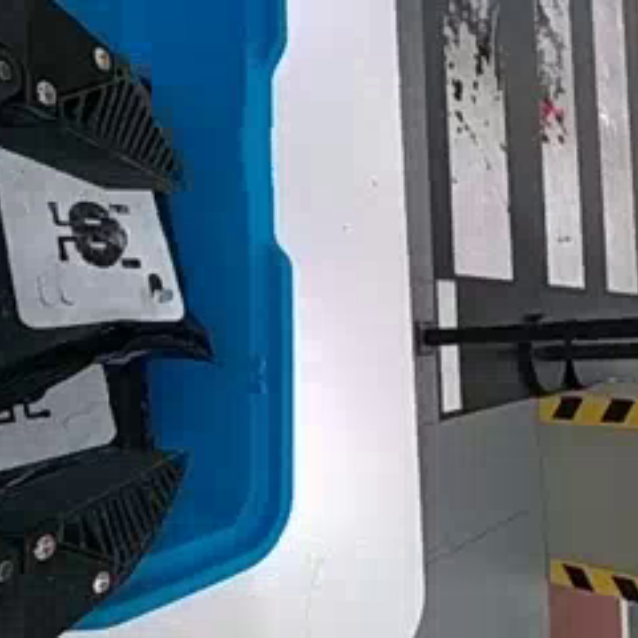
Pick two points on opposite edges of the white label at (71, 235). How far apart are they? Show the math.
Physical size ≈ 5.1 cm
Endpoints: (9, 246), (158, 221)
Size in the image = √((158 − 9)² + (246 − 221)²) = 151 px
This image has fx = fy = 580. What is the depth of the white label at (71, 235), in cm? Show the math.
Distance = focal length × physical size ÷ size in the image = 580 × 5.1 ÷ 151 = 19.6 cm
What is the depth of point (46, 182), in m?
0.192
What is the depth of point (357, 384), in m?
0.367
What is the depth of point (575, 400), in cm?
218.4
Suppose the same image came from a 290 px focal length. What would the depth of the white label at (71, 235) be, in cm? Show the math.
Distance = focal length × physical size ÷ size in the image = 290 × 5.1 ÷ 151 = 9.8 cm
